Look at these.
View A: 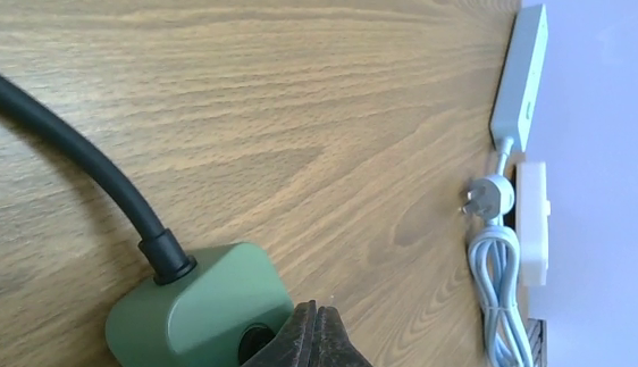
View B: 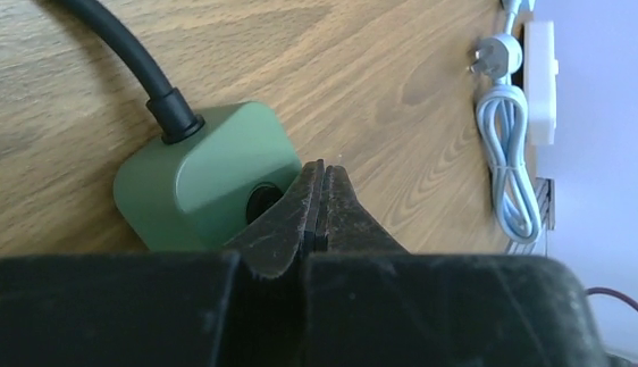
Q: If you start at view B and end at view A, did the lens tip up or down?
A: up
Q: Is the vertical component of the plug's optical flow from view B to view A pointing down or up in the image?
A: down
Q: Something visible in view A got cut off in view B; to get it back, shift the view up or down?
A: up
